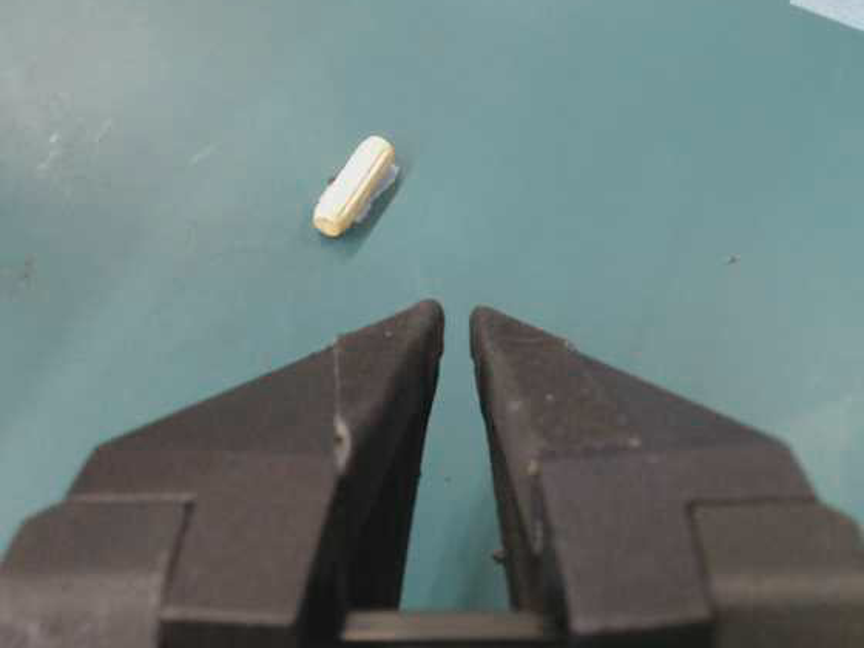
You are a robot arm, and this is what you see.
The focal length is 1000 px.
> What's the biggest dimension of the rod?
That's around 0.024 m.
